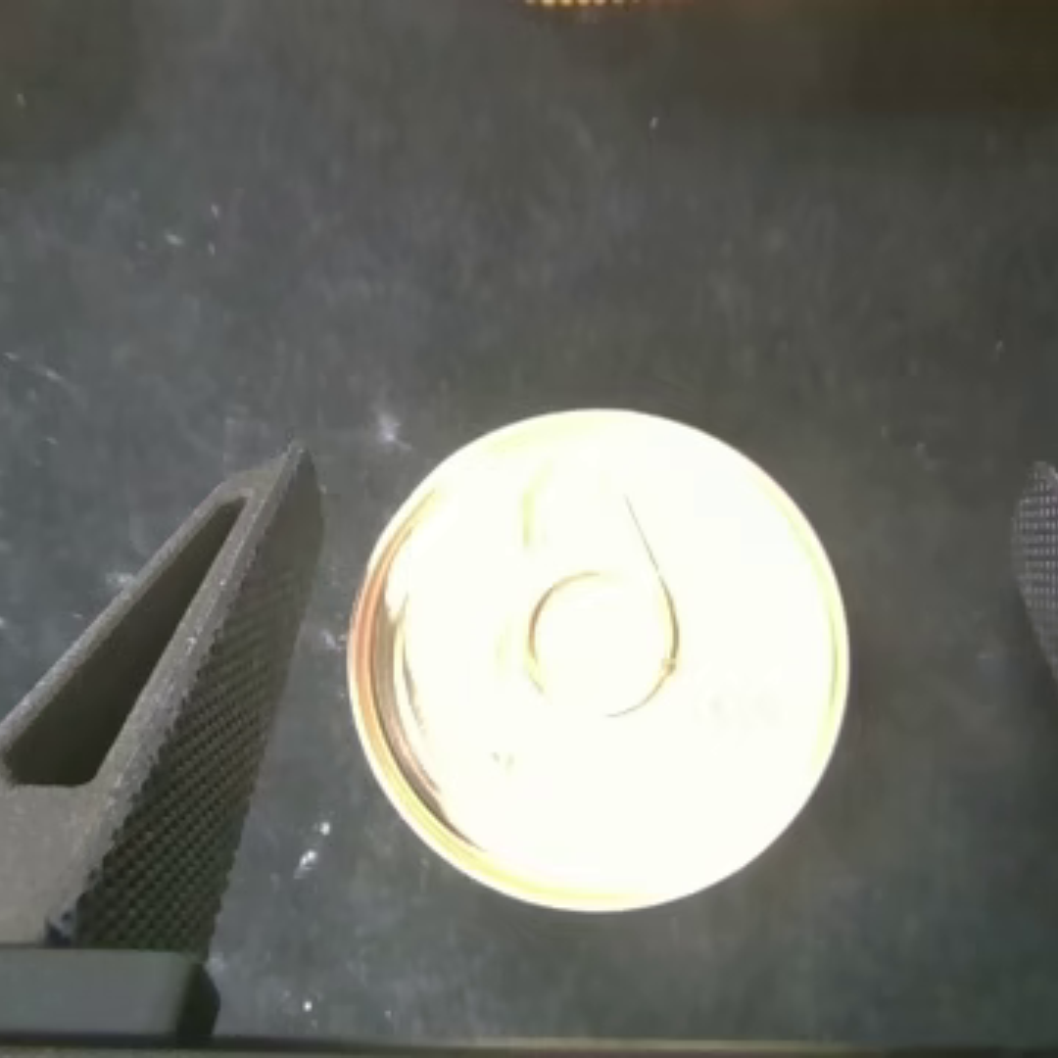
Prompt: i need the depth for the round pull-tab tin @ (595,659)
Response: ~12.8 cm.

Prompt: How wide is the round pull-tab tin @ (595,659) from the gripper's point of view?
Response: ~6.7 cm.

